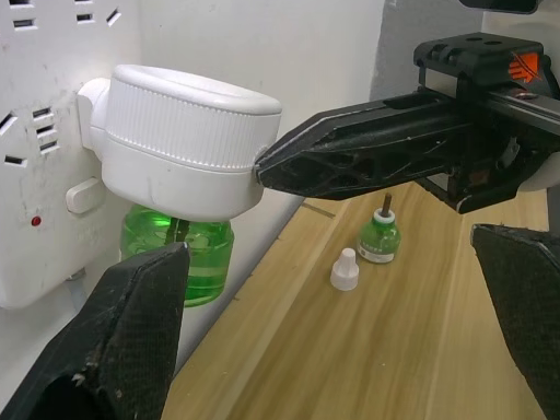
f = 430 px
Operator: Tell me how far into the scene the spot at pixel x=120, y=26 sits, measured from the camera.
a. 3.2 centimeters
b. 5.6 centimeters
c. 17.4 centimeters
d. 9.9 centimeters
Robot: c
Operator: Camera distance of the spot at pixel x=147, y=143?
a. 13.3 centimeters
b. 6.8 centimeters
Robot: a
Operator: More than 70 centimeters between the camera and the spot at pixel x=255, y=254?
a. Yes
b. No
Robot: b
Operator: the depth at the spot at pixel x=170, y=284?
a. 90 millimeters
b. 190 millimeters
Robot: a
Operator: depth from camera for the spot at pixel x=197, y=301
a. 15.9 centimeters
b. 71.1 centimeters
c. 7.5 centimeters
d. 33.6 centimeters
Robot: a
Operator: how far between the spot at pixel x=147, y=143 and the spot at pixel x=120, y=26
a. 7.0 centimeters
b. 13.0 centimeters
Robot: a
